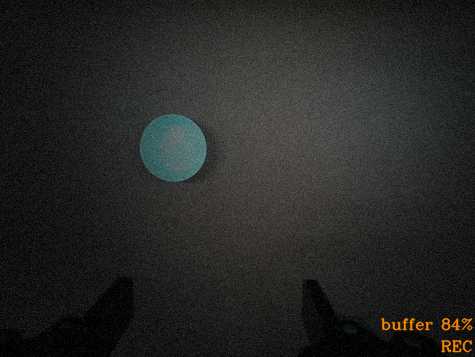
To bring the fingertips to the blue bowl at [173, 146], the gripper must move 4 inches to the left, 3 inches up and 16 inches forward.
